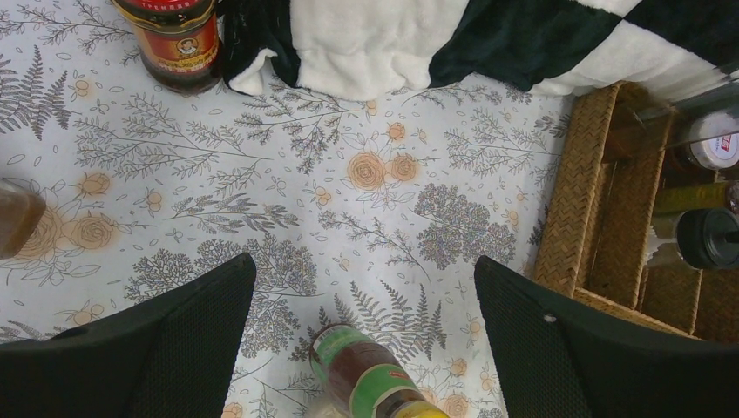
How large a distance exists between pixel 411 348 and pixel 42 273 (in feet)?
1.037

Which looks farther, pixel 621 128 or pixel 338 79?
pixel 621 128

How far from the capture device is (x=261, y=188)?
1.121 ft

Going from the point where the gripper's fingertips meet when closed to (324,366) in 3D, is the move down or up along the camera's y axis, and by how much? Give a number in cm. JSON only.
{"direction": "down", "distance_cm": 9.2}

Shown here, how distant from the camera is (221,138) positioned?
336mm

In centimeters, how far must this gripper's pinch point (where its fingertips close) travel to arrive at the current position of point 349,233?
21.4

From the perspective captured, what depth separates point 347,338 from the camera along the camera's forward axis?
28.2 cm

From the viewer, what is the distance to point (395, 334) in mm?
364

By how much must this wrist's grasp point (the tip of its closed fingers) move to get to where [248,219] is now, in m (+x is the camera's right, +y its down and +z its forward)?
(-0.107, -0.014, 0.186)

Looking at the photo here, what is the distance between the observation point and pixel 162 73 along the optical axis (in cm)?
29.3

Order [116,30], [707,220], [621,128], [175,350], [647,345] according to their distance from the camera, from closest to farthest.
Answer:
[647,345] < [175,350] < [116,30] < [707,220] < [621,128]

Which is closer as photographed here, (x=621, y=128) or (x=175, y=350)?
(x=175, y=350)

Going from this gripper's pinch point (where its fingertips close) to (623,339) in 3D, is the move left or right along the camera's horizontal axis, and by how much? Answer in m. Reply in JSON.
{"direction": "right", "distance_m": 0.048}

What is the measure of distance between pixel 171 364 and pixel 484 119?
0.410 meters

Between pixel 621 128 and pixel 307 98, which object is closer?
pixel 307 98

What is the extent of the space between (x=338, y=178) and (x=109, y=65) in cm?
21.8

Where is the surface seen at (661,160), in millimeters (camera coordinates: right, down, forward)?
(328, -60, 419)

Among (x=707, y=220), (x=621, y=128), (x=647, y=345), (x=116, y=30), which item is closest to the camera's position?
(x=647, y=345)

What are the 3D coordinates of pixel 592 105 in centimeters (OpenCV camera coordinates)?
(25.4, -12.3, 42.7)

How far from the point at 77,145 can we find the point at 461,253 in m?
0.361

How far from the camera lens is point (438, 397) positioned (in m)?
0.371

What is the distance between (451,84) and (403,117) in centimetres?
7.6

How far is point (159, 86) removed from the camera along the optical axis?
12.80 inches

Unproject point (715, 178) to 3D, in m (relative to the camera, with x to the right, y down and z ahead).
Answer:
(0.382, -0.039, 0.412)

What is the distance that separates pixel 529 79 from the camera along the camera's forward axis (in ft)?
1.361

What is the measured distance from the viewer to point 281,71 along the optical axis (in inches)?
13.28

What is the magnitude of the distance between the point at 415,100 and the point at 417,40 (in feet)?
0.234
